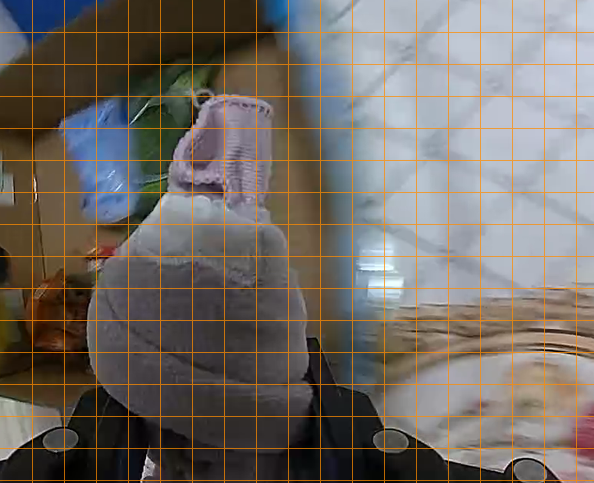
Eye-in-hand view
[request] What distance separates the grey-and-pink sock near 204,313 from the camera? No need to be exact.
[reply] about 8 centimeters
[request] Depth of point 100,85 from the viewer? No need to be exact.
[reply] about 36 centimeters
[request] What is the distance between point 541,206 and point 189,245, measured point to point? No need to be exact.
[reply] about 26 centimeters
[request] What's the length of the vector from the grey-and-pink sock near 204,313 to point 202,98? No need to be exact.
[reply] about 28 centimeters
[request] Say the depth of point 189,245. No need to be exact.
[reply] about 8 centimeters
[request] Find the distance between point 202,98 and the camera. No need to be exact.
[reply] about 33 centimeters
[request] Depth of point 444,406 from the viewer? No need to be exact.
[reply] about 29 centimeters
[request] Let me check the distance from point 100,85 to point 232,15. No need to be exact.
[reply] about 14 centimeters
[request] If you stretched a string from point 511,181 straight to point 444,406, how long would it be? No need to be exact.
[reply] about 15 centimeters
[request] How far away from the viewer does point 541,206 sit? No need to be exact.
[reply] about 27 centimeters
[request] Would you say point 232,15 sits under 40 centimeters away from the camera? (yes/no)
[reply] yes
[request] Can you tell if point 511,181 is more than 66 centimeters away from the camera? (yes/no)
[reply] no
